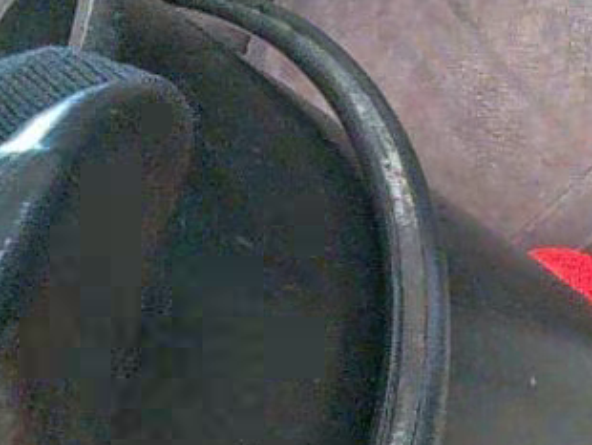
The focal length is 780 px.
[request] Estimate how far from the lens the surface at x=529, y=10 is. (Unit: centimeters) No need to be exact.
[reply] 48 centimeters.
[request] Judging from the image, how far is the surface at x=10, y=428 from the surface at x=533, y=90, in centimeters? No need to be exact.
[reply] 46 centimeters or so.
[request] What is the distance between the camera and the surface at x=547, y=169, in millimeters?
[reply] It's about 479 millimeters away.
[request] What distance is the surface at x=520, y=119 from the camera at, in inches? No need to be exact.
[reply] Its depth is about 19 inches.
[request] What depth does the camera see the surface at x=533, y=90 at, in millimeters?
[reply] Somewhere near 475 millimeters.
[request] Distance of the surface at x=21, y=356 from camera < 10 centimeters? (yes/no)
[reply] Yes.
